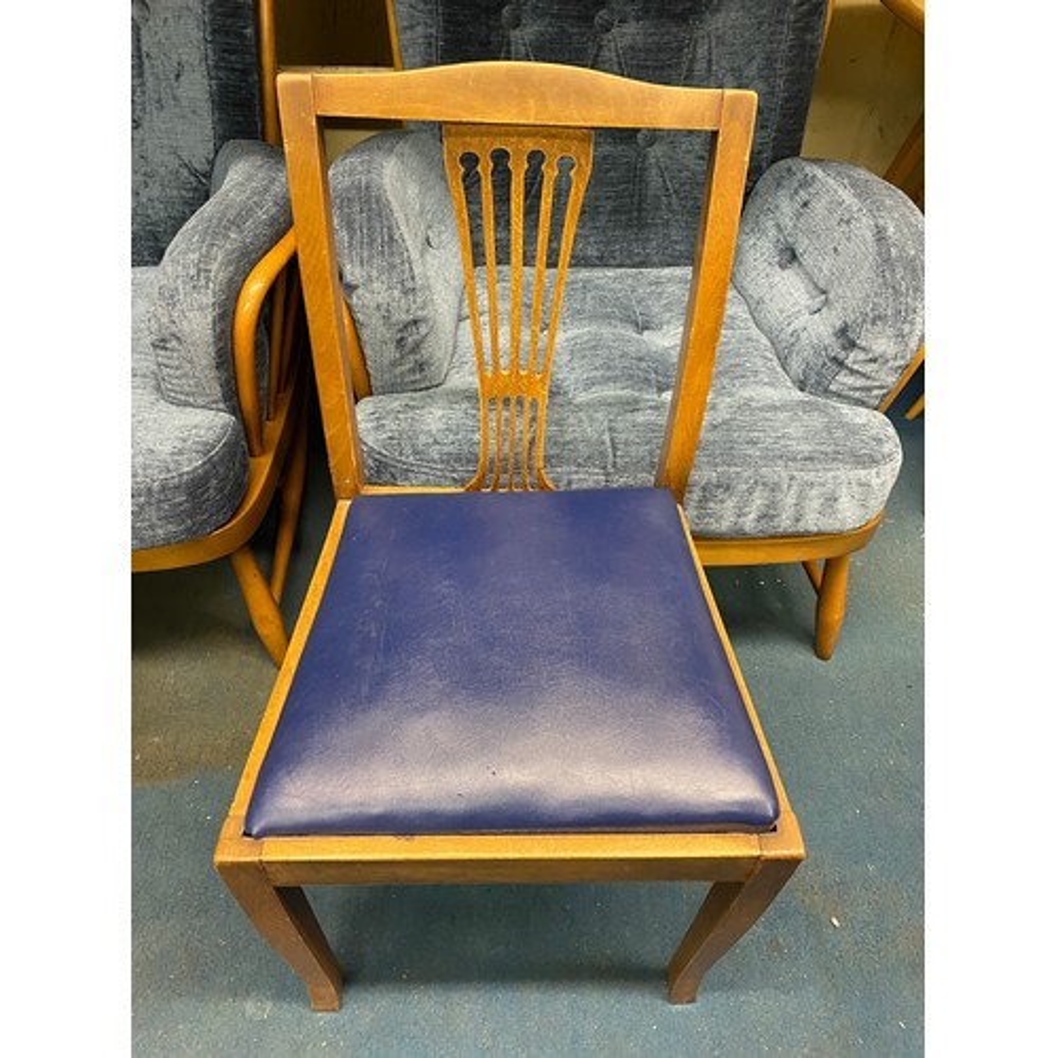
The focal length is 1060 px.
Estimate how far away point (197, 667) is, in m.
1.336
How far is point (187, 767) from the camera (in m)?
1.222
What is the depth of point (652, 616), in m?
0.882
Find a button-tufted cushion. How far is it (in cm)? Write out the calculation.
Pixel: (629, 409)
Endpoints: (362, 400), (900, 451)
Size in pixels = √((900 − 362)² + (451 − 400)²) = 540 px
Actual size ≈ 58.0 cm
Distance from the camera = focal length × actual size / size in pixels = 1060 × 58.0 / 540 = 113.9 cm
